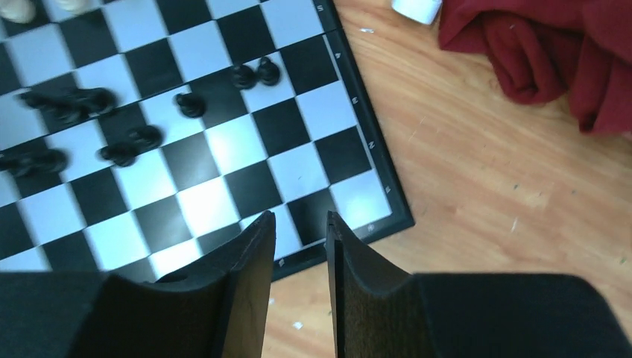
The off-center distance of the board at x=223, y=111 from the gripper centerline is 2.1 inches left.
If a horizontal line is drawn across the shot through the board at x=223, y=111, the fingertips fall below it.
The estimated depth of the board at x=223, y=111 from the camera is 8.1 inches.
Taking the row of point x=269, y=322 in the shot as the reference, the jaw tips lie above it.
